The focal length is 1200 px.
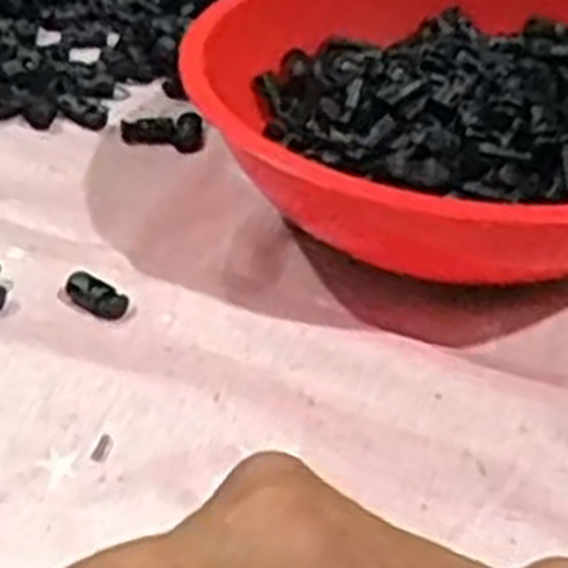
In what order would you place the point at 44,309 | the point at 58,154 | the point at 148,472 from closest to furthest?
the point at 148,472 < the point at 44,309 < the point at 58,154

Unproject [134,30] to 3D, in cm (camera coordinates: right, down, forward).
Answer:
(-8.5, -14.5, 68.1)

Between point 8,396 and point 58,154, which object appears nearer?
point 8,396

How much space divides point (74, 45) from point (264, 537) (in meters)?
0.495

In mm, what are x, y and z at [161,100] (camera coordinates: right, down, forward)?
(-65, -97, 631)

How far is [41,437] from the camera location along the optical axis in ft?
1.394

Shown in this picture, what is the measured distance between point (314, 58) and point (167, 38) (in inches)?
3.99

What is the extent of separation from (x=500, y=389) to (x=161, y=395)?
12.7 cm

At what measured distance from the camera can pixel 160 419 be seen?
0.436 m

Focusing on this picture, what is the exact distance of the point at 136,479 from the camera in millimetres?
416

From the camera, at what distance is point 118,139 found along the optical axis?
0.601m

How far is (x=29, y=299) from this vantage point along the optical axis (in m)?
0.490

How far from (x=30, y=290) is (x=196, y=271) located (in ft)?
0.228

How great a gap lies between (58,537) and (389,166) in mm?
210

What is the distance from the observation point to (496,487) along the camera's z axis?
42.1 cm

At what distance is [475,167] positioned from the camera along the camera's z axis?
504 mm

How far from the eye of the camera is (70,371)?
1.466ft

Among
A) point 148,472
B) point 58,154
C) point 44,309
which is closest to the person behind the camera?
point 148,472

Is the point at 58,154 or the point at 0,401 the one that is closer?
the point at 0,401

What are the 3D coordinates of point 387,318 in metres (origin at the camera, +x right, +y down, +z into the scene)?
(0.042, 0.014, 0.483)

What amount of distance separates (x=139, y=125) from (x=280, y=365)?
19.4 centimetres

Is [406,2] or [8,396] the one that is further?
[406,2]

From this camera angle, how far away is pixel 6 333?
1.534ft
